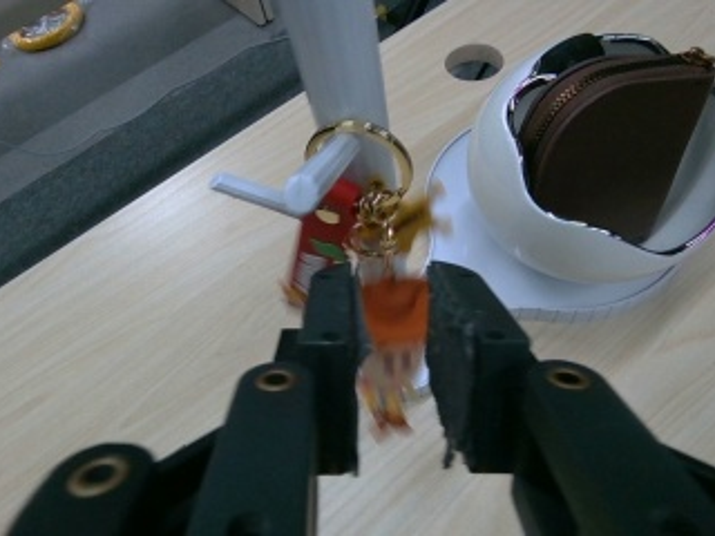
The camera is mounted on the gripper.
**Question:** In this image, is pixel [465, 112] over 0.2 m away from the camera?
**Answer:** yes

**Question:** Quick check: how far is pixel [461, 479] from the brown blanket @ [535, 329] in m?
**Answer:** This image doesn't seem to have a brown blanket in it.

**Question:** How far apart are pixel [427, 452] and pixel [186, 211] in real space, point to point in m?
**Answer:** 0.258 m

